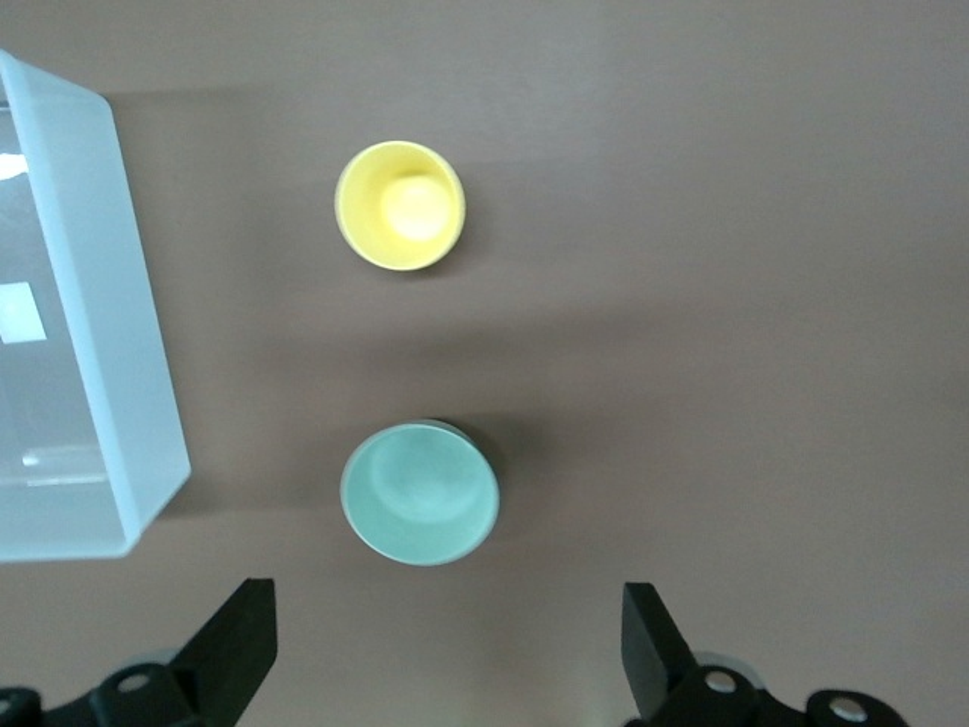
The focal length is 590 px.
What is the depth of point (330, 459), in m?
0.483
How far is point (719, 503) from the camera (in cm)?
48.9
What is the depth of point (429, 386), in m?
0.467
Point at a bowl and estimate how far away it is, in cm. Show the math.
Location: (420, 491)
Edge pixels: (353, 528), (488, 460)
Size in pixels = sqrt((488 - 353)^2 + (528 - 460)^2) = 151 px
True size ≈ 11.5 cm
Distance = focal length * true size / size in pixels = 590 * 11.5 / 151 = 44.9 cm
